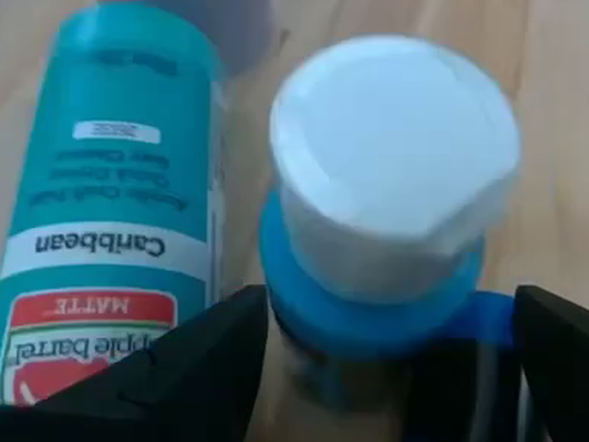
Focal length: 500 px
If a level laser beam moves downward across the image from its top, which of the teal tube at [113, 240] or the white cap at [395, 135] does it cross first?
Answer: The white cap
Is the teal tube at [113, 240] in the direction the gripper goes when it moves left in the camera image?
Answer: Yes
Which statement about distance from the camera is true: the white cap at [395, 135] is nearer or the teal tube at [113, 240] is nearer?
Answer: The white cap is nearer
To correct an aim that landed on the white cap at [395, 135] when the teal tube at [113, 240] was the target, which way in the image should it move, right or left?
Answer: Left
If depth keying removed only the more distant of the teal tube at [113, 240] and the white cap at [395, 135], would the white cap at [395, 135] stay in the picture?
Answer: Yes
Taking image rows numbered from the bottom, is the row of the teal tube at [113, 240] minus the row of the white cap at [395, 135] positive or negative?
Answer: Negative
